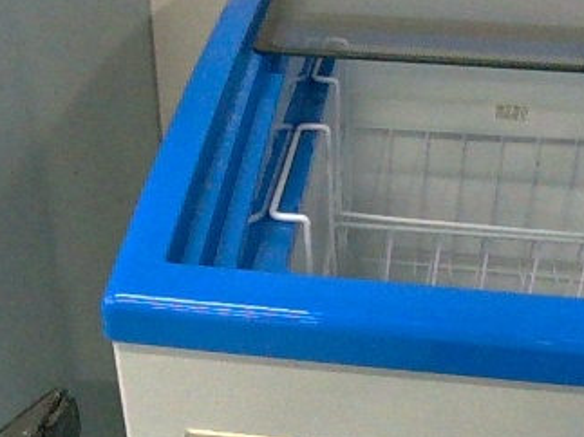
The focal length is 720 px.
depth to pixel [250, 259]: 35.0 cm.
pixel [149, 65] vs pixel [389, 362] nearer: Pixel [389, 362].
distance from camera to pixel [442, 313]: 26.7 cm.
